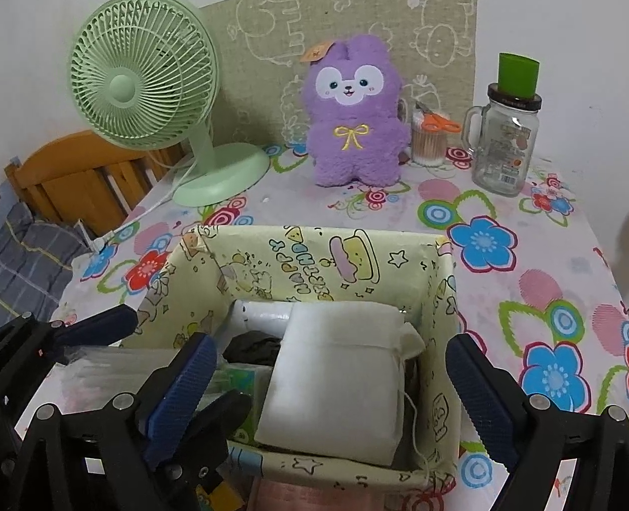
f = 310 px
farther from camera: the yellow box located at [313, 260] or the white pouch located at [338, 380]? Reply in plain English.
Between the yellow box located at [313, 260] and the white pouch located at [338, 380], the object deeper in the scene is the yellow box.
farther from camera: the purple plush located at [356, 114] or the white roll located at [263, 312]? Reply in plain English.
Between the purple plush located at [356, 114] and the white roll located at [263, 312], the object deeper in the scene is the purple plush.
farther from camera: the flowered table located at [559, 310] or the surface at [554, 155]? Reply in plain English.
Between the flowered table located at [559, 310] and the surface at [554, 155], the object deeper in the scene is the surface at [554, 155].
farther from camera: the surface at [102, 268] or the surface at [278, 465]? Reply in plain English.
Between the surface at [102, 268] and the surface at [278, 465], the object deeper in the scene is the surface at [102, 268].
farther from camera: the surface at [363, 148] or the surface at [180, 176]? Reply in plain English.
Between the surface at [363, 148] and the surface at [180, 176], the object deeper in the scene is the surface at [180, 176].
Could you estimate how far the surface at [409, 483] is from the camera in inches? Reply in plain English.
Along the camera's viewing axis, the surface at [409, 483] is 3.8 inches out.
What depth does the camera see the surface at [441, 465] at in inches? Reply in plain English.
The photo places the surface at [441, 465] at a depth of 3.9 inches.
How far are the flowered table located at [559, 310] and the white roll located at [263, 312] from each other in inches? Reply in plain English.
The Euclidean distance from the flowered table located at [559, 310] to the white roll located at [263, 312] measures 11.3 inches.
